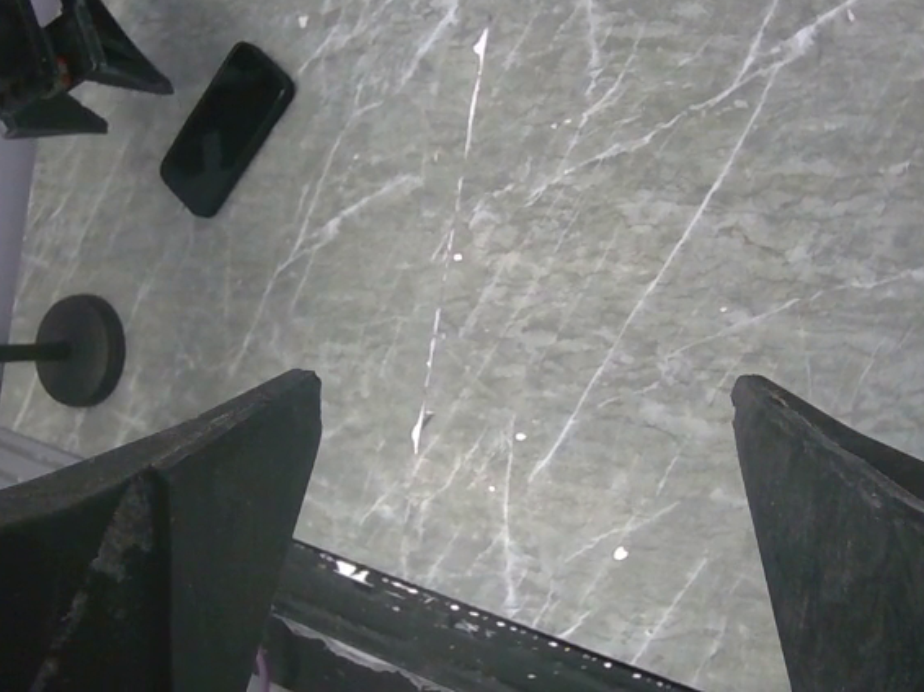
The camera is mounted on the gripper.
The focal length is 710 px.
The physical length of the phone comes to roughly 15.4 centimetres.
